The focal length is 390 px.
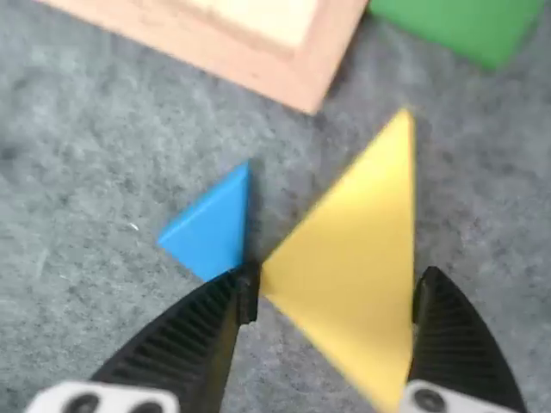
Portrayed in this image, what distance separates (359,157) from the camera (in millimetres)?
101

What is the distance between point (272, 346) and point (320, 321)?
0.028m

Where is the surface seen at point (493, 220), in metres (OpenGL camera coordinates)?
(0.063, -0.005, -0.111)

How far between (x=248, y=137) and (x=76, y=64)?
4.5 centimetres

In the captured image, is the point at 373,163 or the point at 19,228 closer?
the point at 373,163

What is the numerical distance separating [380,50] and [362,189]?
0.110 ft

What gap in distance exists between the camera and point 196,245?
0.365ft

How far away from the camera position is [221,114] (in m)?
0.100

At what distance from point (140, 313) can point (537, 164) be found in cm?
12.7

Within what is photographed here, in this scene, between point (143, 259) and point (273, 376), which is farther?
point (273, 376)

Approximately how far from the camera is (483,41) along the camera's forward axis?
0.272 feet

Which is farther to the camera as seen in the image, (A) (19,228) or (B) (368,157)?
(A) (19,228)

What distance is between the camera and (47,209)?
11.5 centimetres

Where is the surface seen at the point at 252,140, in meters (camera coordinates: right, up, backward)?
(-0.005, 0.016, -0.103)

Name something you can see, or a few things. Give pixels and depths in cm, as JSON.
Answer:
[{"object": "yellow triangle", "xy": [356, 257], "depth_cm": 10.8}]

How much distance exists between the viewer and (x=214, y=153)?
4.14 inches

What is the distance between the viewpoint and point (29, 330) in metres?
0.139

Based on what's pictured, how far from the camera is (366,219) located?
103mm
